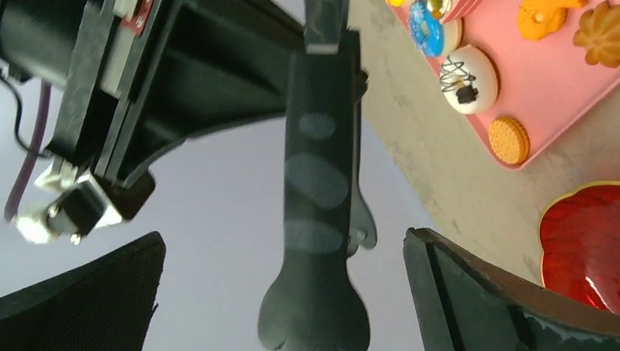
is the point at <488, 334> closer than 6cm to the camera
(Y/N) N
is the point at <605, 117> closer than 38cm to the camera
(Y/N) Y
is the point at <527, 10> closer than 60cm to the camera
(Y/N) Y
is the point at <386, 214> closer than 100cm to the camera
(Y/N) Y
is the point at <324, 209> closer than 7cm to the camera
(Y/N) N
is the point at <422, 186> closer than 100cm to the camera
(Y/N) Y
